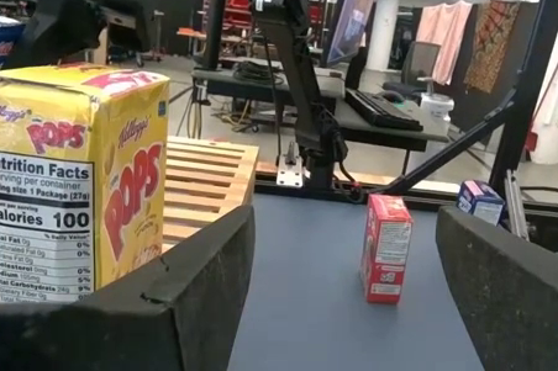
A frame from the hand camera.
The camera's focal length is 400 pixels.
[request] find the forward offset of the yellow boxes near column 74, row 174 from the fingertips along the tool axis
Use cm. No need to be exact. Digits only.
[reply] 2
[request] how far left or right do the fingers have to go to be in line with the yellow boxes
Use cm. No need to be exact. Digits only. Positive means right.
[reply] -9
